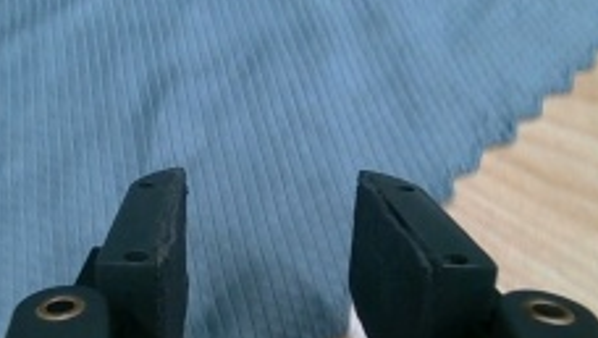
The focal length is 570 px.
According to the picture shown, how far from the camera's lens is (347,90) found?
0.156 m

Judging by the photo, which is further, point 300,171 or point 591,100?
point 591,100

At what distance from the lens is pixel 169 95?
0.148 m

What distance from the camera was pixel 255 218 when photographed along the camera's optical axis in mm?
130

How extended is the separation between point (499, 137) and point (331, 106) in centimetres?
4.3

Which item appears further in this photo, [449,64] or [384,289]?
[449,64]

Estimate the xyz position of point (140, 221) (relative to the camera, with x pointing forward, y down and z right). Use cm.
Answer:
(8.0, 0.8, -2.3)

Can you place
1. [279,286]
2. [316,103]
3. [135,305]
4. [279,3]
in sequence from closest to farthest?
[135,305], [279,286], [316,103], [279,3]

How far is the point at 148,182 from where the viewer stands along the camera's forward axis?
0.307 feet

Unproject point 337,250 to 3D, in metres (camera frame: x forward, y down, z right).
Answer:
(0.128, 0.018, 0.008)

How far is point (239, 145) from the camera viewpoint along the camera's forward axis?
0.463 ft

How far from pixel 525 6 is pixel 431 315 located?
0.464ft

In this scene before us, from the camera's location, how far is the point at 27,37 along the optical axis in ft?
0.507

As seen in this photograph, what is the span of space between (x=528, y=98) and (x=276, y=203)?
77mm

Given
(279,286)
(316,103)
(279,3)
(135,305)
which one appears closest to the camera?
(135,305)

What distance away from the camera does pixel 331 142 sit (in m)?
0.145

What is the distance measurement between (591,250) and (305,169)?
6.6cm

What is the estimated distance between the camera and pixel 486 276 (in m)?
0.072

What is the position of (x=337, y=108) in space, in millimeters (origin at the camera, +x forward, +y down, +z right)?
(152, -16, 9)

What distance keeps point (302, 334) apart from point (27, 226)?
0.214 feet

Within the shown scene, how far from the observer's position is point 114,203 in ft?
0.417

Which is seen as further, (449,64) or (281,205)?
(449,64)

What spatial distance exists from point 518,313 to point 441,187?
73 mm
